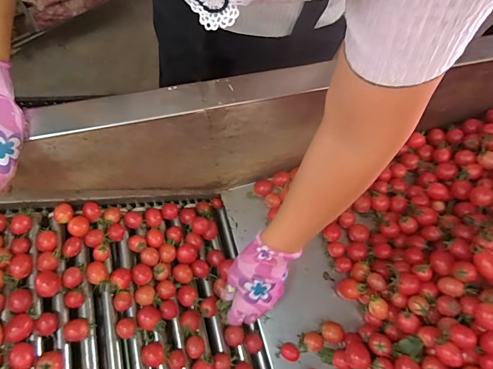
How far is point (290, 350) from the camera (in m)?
0.482
